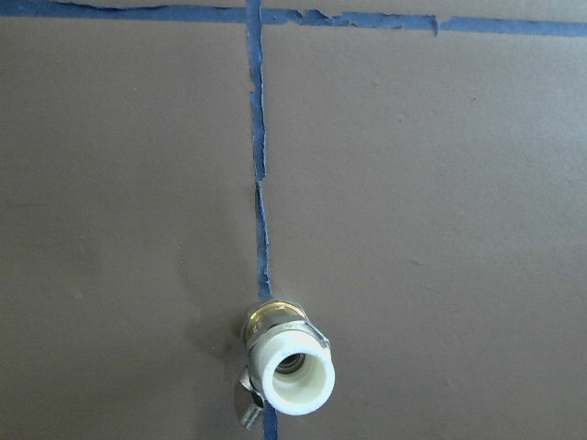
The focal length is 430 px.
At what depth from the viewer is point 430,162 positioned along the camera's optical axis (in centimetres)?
29.8

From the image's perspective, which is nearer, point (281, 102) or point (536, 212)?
point (281, 102)

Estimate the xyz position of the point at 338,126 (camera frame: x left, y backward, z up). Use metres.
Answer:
(-0.030, -0.285, 0.064)

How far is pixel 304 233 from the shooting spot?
11.12 inches

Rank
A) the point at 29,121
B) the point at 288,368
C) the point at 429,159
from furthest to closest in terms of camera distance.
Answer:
1. the point at 429,159
2. the point at 29,121
3. the point at 288,368

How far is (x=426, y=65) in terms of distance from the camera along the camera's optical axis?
0.295 metres

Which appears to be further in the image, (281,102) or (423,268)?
(423,268)

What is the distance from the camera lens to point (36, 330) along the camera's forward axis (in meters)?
0.252

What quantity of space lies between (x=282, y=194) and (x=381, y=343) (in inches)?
4.88

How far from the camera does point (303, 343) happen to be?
0.623 ft

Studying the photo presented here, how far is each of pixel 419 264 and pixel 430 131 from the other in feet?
0.306

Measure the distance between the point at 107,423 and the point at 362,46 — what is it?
291 millimetres

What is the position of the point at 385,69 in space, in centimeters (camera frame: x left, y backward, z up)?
(-6.2, -28.9, 10.4)

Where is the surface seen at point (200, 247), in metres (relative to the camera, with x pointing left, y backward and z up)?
(0.059, -0.270, -0.016)

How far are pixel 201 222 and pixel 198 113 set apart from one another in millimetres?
68

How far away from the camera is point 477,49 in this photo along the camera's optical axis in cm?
30.2

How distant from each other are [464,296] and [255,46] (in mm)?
225

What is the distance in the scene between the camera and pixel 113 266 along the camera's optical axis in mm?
260

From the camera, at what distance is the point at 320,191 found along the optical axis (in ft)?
0.931

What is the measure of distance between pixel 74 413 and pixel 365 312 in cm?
19.3

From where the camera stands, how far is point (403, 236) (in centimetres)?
29.7

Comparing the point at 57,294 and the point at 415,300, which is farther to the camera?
the point at 415,300

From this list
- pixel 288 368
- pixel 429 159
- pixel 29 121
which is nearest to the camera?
pixel 288 368
